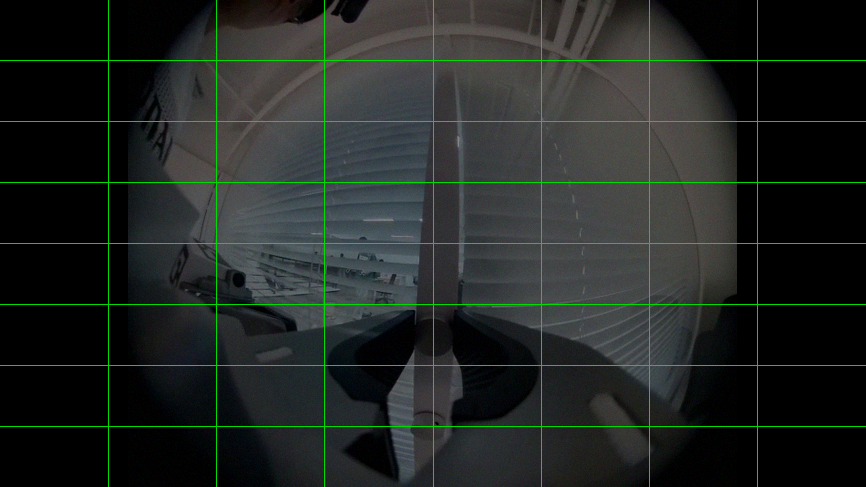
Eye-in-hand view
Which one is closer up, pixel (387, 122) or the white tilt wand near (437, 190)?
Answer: white tilt wand near (437, 190)
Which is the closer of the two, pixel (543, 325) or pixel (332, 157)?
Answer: pixel (543, 325)
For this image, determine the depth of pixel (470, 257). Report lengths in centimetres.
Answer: 14.4
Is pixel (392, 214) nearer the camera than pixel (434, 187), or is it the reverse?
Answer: pixel (434, 187)
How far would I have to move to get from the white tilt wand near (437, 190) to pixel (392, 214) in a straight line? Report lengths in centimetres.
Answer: 7.4
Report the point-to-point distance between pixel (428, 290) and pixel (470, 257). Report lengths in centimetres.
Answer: 6.0
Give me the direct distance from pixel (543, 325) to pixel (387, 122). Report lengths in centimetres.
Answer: 37.2
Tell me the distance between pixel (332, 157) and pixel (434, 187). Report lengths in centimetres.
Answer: 23.2
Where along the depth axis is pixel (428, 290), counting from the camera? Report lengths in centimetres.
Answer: 10.6
